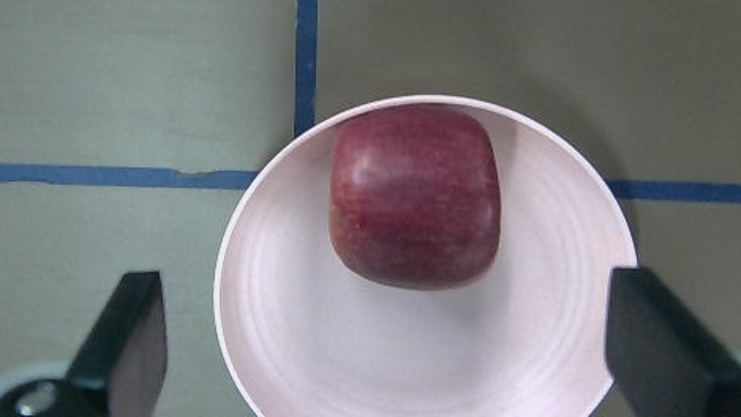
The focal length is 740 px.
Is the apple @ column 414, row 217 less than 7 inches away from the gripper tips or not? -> Yes
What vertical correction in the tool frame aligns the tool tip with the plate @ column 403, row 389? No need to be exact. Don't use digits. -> Six inches down
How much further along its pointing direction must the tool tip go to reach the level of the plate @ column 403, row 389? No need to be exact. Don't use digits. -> Eight inches
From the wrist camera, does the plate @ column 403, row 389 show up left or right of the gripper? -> Right
